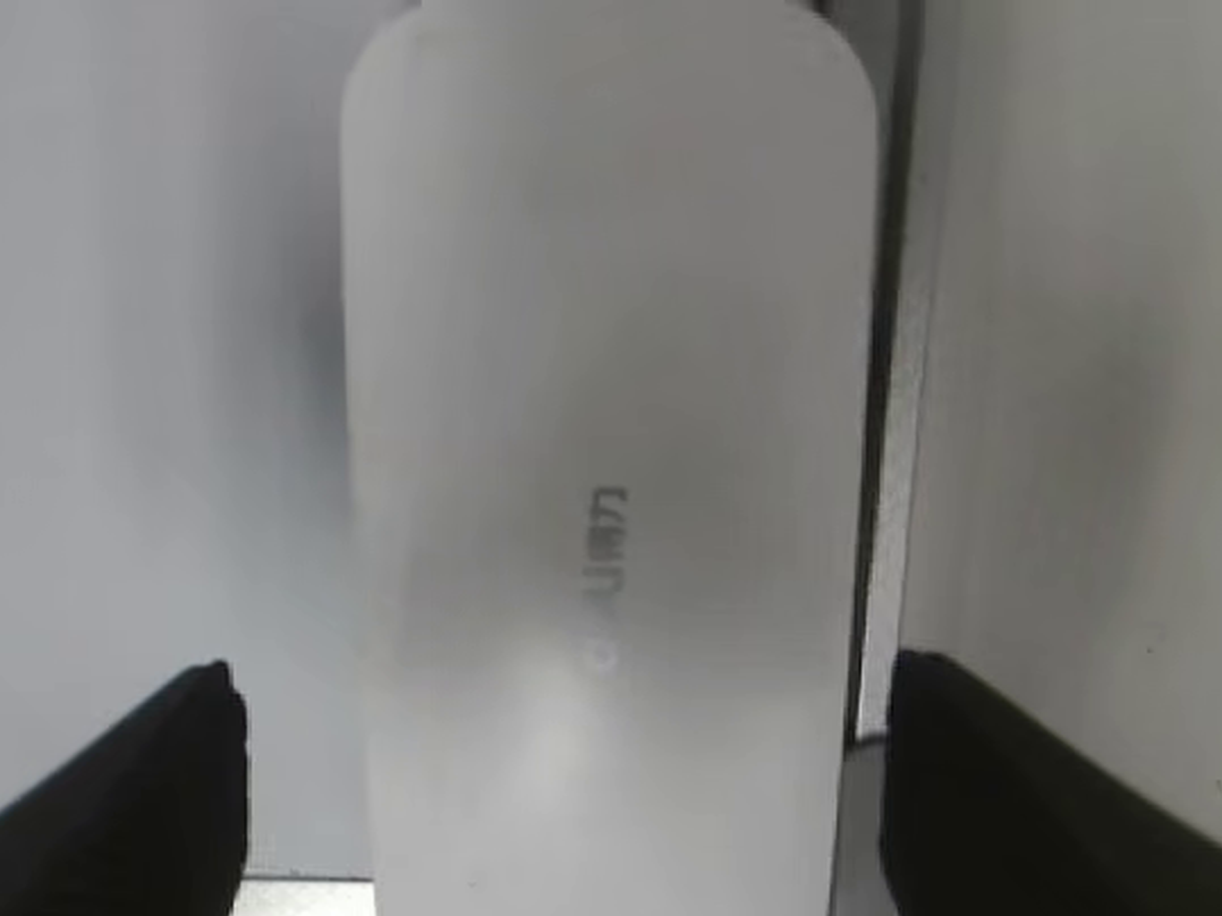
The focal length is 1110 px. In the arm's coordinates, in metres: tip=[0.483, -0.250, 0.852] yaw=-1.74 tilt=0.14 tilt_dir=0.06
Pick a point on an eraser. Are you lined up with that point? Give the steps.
Eraser: pixel (604, 522)
Spot straight below the gripper: (563, 632)
Error right in the image: about 0.005 m
Error up in the image: about 0.015 m
Image right, in the arm's axes = (cos(yaw), sin(yaw)) = (cos(-1.74), sin(-1.74)) = (-0.168, -0.986)
Image up, in the arm's axes = (-sin(yaw), cos(yaw)) = (0.986, -0.168)
Move = error right * image right + error up * image up = 0.005 * (-0.168, -0.986) + 0.015 * (0.986, -0.168) = (0.014, -0.007) m
Goal = tip + move = (0.483, -0.250) + (0.014, -0.007) = (0.497, -0.257) m
Length of the move = sqrt(0.014^2 + (-0.007)^2) = 0.016 m
Lined up (within 0.02 m)? 0.016 < 0.02, so yes
